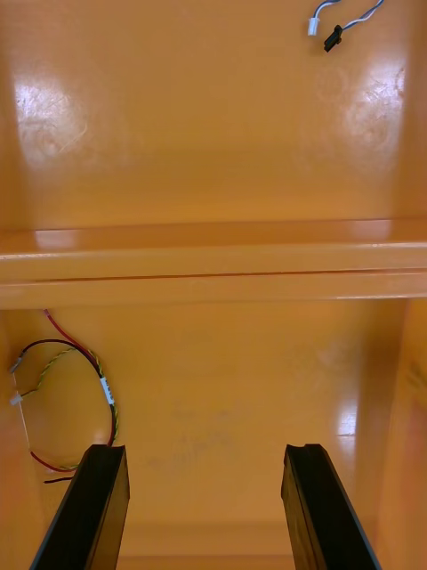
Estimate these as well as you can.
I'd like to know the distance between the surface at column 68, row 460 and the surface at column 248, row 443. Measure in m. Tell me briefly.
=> About 0.153 m.
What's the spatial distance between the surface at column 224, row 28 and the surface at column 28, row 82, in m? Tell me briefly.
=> 0.126 m
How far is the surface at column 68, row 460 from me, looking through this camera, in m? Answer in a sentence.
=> It's about 0.295 m away.
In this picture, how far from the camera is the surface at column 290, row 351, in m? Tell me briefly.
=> Roughly 0.268 m from the viewpoint.
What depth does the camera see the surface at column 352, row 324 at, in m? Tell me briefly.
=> 0.263 m or so.
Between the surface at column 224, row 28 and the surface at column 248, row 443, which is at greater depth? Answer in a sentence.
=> The farther one is the surface at column 248, row 443.
